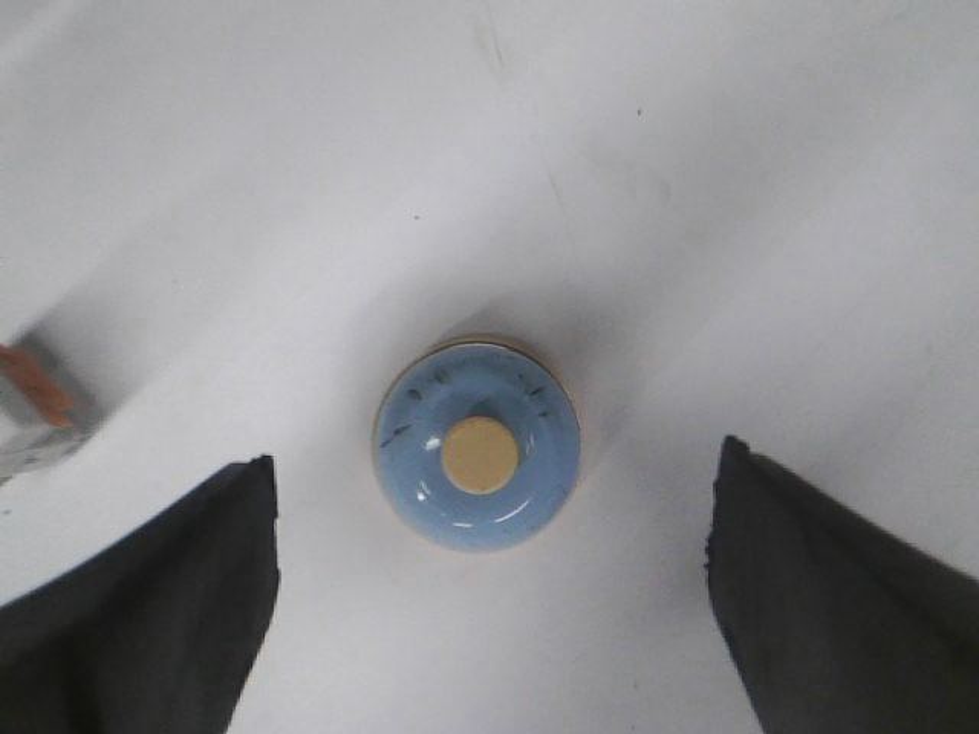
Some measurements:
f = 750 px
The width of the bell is 5.5cm.
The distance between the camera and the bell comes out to 19.1cm.
